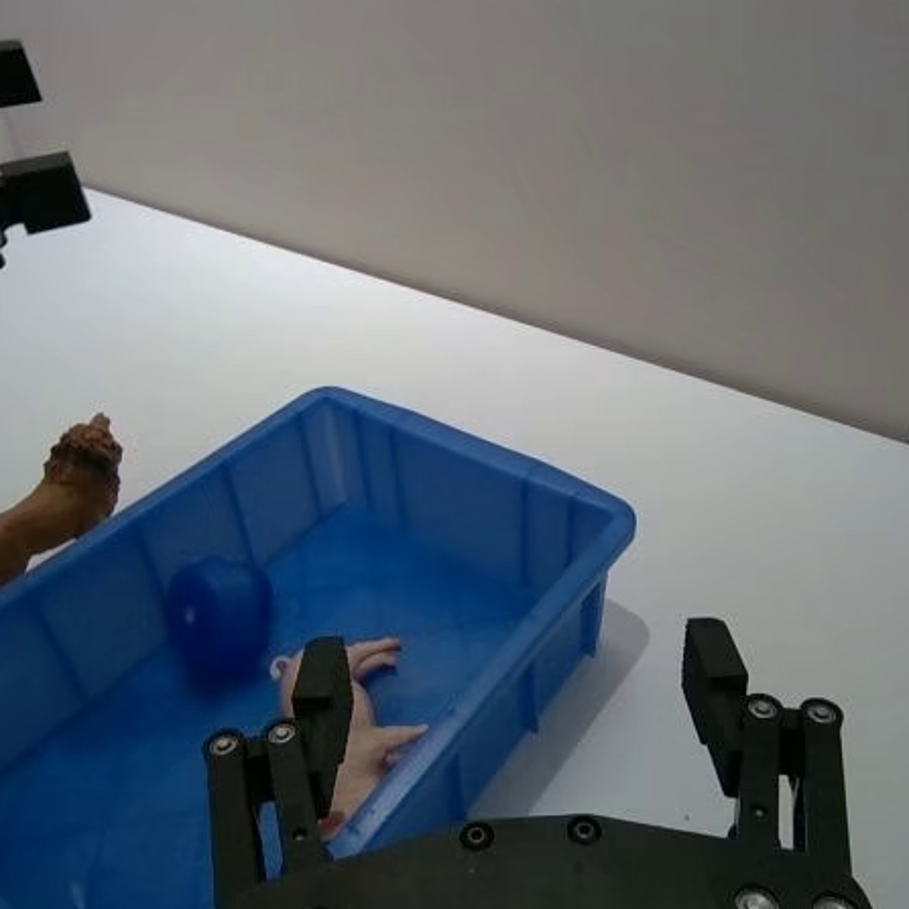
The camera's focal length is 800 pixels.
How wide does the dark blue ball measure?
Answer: 4cm
